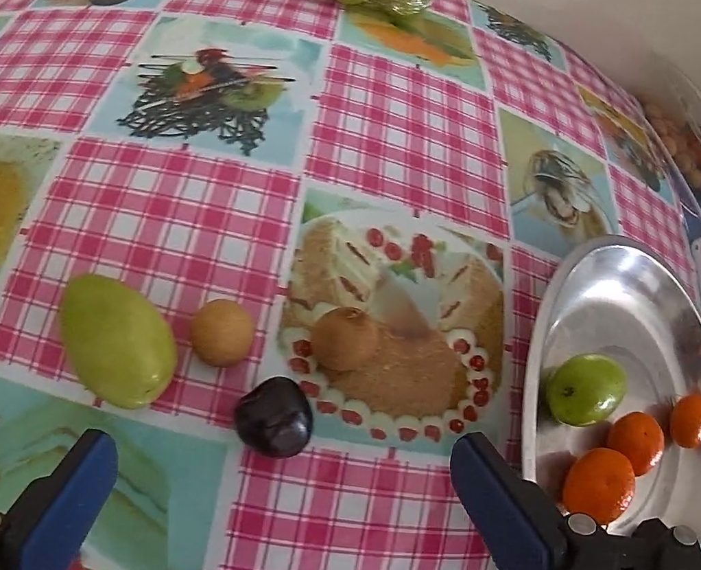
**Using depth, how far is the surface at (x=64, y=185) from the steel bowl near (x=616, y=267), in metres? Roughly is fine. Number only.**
0.31

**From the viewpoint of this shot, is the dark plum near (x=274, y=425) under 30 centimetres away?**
yes

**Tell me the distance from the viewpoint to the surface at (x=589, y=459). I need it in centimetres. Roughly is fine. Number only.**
17

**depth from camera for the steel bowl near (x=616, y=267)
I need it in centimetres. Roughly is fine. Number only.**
23

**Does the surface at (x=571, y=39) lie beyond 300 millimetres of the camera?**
yes

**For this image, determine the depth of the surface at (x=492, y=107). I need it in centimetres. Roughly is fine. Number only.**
28

